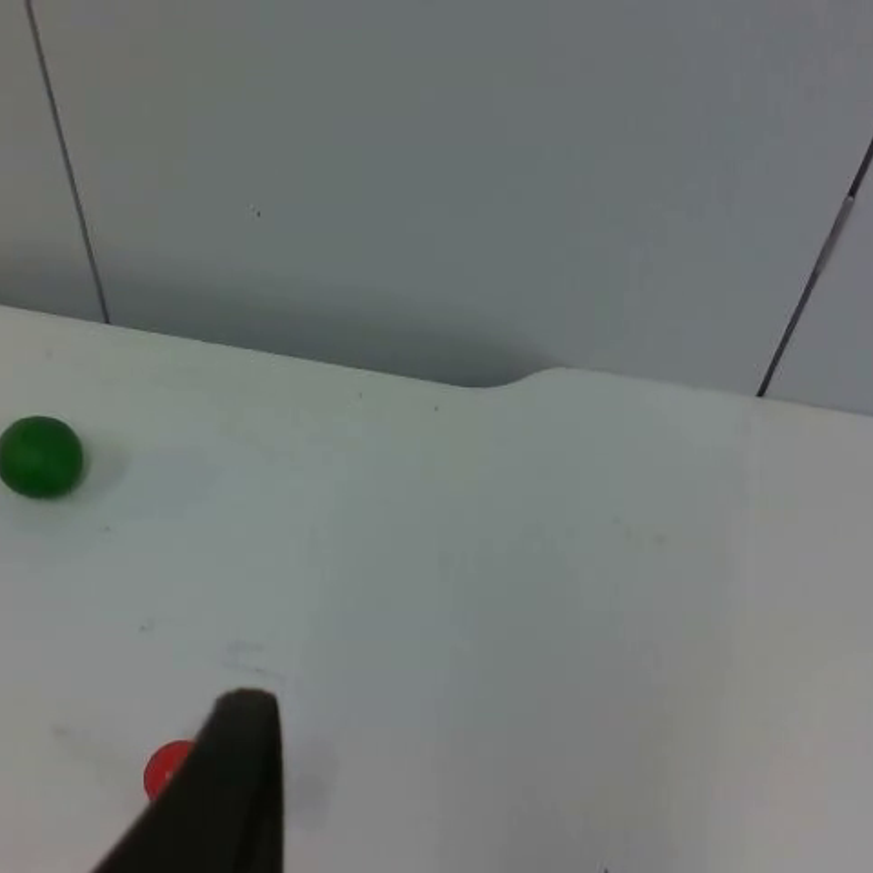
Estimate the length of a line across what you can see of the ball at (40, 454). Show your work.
Actual span ~ 4.5 cm
Endpoints: (40, 415), (40, 499)
Span in pixels = 499 - 415 = 84 px
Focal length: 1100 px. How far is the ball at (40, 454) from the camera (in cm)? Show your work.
Depth = focal length * actual span / span in pixels = 1100 * 4.5 / 84 = 58.9 cm
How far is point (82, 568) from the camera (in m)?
0.58
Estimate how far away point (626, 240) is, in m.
0.57
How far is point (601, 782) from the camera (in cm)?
50.2
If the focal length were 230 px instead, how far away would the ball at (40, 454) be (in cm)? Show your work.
Depth = focal length * actual span / span in pixels = 230 * 4.5 / 84 = 12.3 cm
